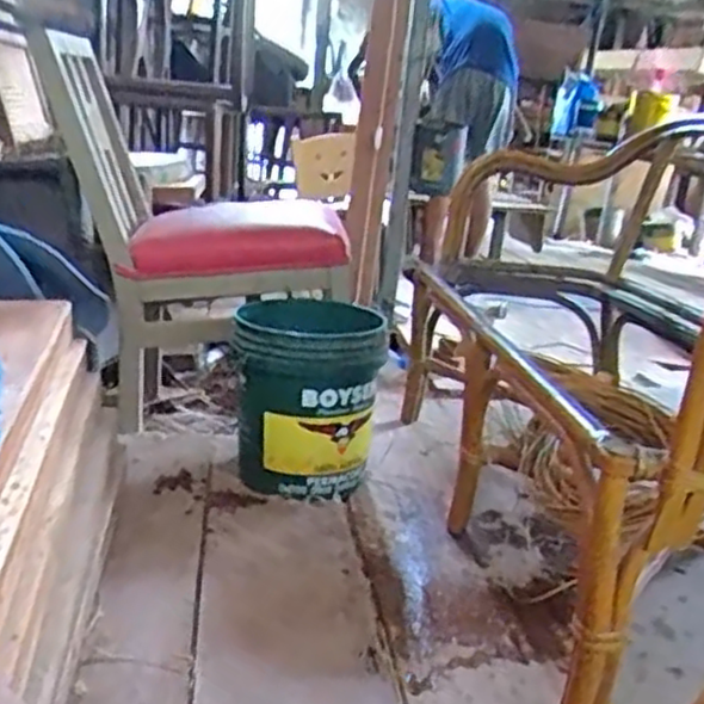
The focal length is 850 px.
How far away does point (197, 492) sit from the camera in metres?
1.60

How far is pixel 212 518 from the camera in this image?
1.50 meters

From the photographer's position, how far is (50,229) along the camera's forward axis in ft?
6.00

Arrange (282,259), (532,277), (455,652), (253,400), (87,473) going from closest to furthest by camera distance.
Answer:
(455,652) → (87,473) → (253,400) → (282,259) → (532,277)

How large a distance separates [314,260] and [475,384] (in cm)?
53.9

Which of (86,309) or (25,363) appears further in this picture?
(86,309)

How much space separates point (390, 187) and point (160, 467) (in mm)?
1499

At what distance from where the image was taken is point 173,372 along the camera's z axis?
2.40 metres

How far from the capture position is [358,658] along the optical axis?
3.753ft

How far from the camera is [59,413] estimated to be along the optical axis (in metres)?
1.23

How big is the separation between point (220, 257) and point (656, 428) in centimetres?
97.1

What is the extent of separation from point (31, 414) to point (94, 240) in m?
0.77

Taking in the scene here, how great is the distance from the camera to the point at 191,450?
5.935 ft

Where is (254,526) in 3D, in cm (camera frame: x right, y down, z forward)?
(-16.9, 30.5, 147.1)

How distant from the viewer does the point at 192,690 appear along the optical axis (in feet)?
3.58

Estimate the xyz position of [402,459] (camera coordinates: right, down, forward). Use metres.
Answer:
(0.114, 0.243, 1.902)

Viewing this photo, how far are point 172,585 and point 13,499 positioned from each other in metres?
0.42

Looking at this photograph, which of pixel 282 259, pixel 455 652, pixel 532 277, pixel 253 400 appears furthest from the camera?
pixel 532 277

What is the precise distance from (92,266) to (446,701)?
45.65 inches

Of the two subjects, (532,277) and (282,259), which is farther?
(532,277)

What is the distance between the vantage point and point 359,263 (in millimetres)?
2790

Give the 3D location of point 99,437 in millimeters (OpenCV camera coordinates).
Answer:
(-457, 155, 1532)

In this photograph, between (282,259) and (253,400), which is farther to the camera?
(282,259)
